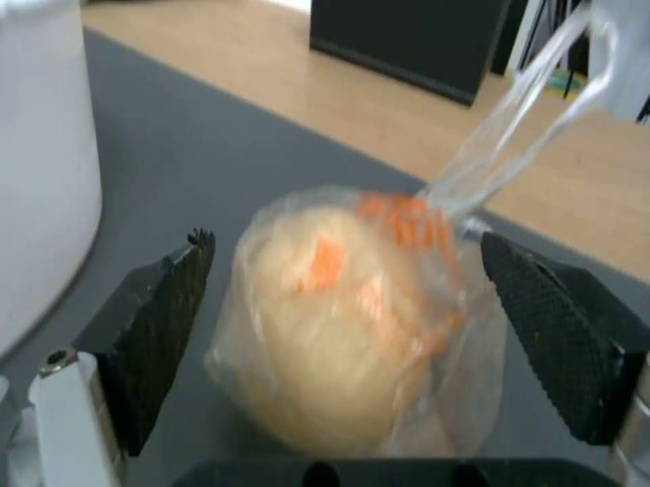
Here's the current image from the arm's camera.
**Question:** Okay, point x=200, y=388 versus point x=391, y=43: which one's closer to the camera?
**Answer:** That's point x=200, y=388.

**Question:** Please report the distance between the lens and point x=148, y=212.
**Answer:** It's roughly 18.4 cm from the lens.

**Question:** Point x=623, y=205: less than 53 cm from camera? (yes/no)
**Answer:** yes

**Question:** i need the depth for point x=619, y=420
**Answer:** The depth is 7.5 cm.

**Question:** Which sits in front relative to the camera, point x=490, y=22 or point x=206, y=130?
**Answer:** It's point x=206, y=130.

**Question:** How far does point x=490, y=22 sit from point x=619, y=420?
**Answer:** Close to 30.9 cm.

